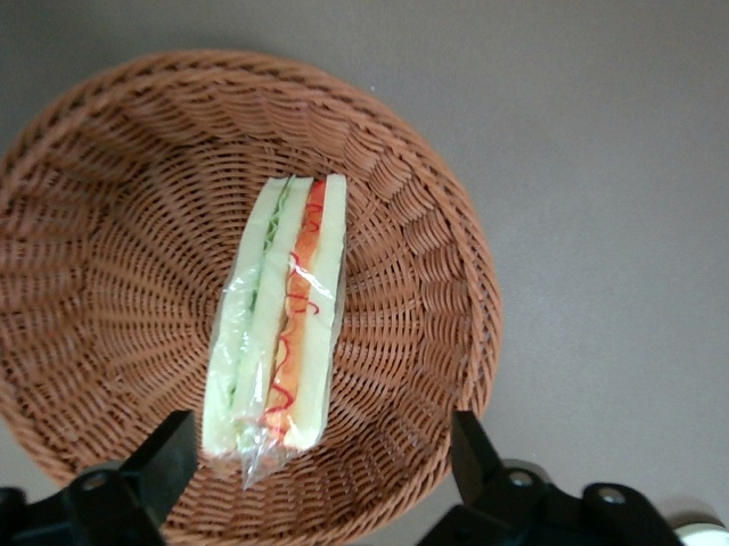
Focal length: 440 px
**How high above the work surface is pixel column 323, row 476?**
0.8 inches

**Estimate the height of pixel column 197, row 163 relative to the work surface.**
0.7 inches

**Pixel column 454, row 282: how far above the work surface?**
1.6 inches

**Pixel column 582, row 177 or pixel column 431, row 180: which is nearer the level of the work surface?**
pixel column 582, row 177

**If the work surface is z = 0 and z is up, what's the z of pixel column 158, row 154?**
1.1 inches

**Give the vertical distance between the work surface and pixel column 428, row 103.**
0.0 inches

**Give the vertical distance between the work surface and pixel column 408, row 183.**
1.7 inches

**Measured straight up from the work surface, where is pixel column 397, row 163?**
2.0 inches

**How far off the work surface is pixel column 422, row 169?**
2.4 inches

